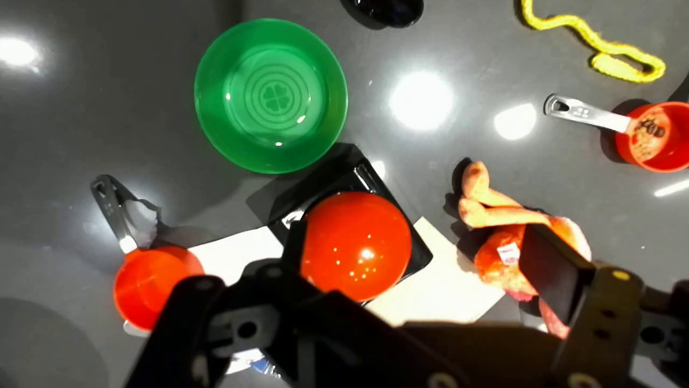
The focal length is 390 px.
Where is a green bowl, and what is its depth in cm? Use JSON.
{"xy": [272, 97], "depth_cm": 35.2}
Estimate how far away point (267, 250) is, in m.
0.398
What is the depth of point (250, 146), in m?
0.350
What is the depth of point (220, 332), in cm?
10.3
